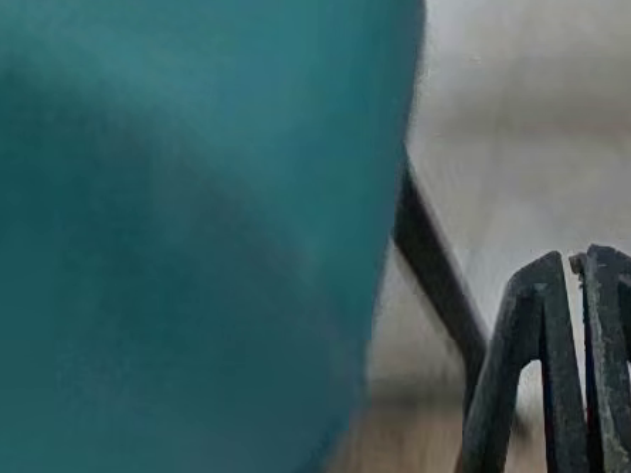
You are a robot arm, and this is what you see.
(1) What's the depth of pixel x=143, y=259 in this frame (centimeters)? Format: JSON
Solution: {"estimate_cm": 24.2}
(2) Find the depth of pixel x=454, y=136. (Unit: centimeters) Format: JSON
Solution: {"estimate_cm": 126.9}
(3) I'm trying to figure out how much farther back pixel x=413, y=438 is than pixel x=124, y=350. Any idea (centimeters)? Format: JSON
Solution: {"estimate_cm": 70.2}
